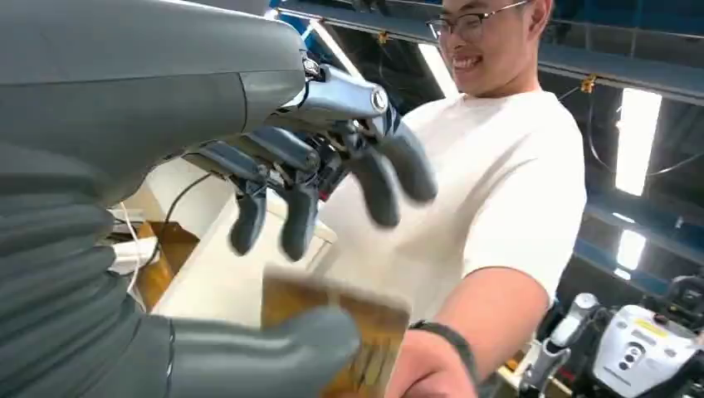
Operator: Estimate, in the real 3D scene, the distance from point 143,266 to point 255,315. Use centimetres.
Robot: It's about 18.5 centimetres.
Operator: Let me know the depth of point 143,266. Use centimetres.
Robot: Its depth is about 54.5 centimetres.
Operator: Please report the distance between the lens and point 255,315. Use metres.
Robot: About 0.567 metres.
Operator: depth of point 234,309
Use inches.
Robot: 21.1 inches or so.
